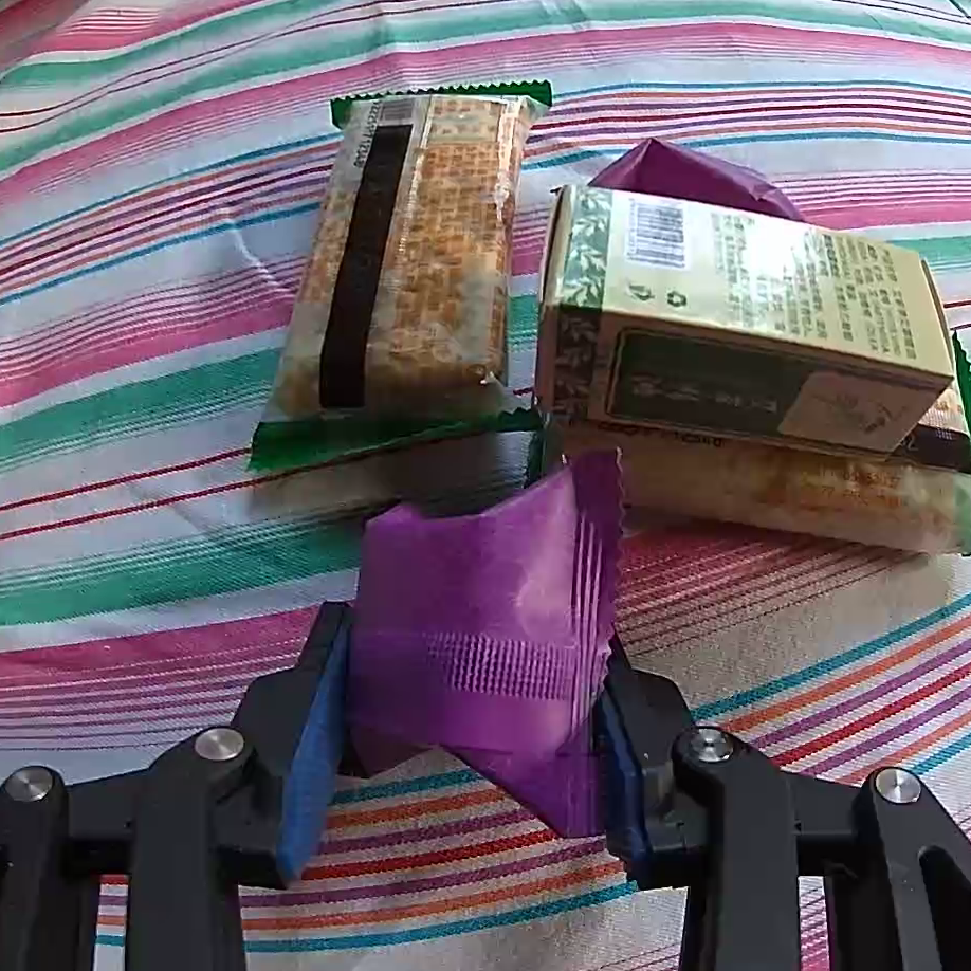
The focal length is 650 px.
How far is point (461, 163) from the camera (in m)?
0.141
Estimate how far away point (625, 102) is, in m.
0.180
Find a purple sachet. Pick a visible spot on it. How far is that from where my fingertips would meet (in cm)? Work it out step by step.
Where the fingertips would meet: at (463, 631), depth ~ 12.9 cm
Purple sachet: at (495, 642), depth ~ 9.0 cm
Forward = object depth - fingertip depth = 9.0 - 12.9 = -3.9 cm
Right of the fingertips ~ 0.4 cm
Down from the fingertips ~ -0.9 cm
Straight-line distance = sqrt(forward**2 + right**2 + down**2) = sqrt((-3.9)**2 + 0.4**2 + (-0.9)**2) = 4.0 cm
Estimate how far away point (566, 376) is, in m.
0.105
